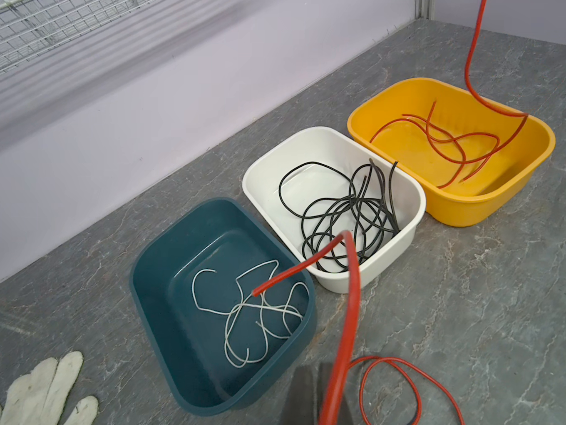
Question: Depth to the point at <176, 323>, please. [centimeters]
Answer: Approx. 37.4 centimeters.

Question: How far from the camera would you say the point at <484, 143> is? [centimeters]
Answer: Approx. 38.7 centimeters.

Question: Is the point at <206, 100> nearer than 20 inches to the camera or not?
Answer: No.

